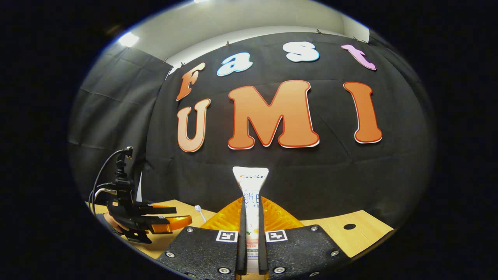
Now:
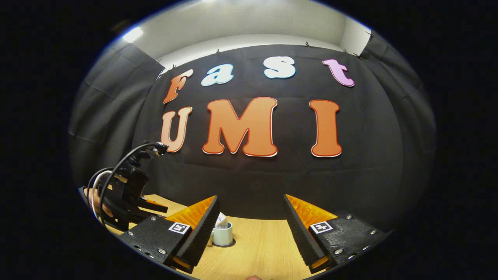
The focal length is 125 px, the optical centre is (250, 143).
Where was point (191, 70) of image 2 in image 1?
[203, 63]
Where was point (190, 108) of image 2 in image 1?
[208, 100]
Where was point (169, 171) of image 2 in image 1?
[190, 173]
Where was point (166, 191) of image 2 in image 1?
[187, 195]
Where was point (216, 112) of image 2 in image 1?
[240, 101]
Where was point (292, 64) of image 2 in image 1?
[314, 48]
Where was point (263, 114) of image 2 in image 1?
[297, 98]
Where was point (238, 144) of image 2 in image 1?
[272, 134]
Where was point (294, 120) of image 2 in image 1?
[332, 103]
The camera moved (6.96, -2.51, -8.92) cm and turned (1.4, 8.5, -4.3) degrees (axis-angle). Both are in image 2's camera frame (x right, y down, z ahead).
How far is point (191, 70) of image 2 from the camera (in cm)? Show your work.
Match in image 1: (203, 63)
Lens distortion: too large to triangulate
Depth by eye ≈ 75.8 cm
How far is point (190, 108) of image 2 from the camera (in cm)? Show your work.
Match in image 1: (208, 100)
Lens distortion: too large to triangulate
Depth by eye ≈ 65.6 cm
